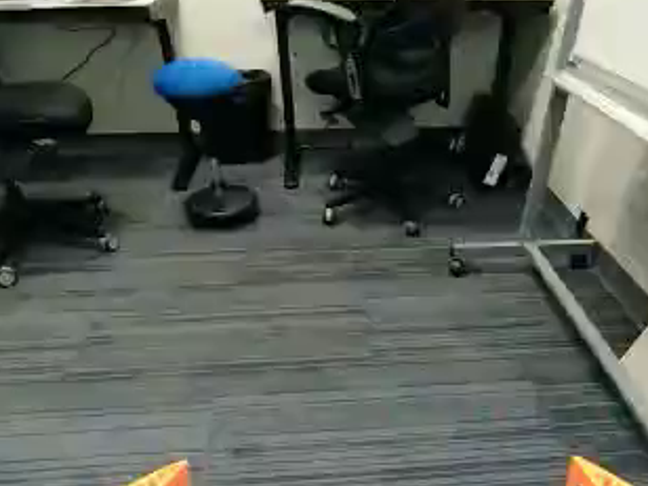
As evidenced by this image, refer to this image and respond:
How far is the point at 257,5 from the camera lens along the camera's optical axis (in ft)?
9.095

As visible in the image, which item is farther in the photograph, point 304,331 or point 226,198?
point 226,198

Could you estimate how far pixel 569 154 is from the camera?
212.1 centimetres

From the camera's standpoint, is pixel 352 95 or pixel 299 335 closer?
pixel 299 335

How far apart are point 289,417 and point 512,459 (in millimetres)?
574

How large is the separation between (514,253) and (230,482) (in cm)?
130.1

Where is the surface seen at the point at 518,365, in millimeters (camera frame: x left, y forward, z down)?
(-572, 1394, 351)

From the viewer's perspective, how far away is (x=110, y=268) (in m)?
1.979

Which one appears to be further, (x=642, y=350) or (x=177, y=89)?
(x=177, y=89)

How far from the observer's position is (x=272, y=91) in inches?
116.77

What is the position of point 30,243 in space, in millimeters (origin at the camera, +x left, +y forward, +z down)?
(1176, 2169, 18)

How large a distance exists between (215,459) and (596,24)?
147.7cm

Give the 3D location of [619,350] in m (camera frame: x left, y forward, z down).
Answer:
(-0.906, 1.433, 0.318)

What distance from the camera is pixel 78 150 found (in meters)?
3.109

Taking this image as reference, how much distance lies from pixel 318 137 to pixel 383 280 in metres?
1.457

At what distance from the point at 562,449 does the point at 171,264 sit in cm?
150.6

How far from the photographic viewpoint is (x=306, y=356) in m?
1.472

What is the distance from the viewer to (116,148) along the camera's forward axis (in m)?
3.126

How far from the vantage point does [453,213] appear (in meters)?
2.304

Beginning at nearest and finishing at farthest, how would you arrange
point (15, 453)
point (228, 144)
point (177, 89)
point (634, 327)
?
point (15, 453) → point (634, 327) → point (177, 89) → point (228, 144)

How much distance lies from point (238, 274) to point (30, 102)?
869mm

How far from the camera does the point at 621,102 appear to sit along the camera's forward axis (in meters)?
1.252

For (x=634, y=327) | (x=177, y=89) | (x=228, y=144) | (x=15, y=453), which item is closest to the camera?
(x=15, y=453)
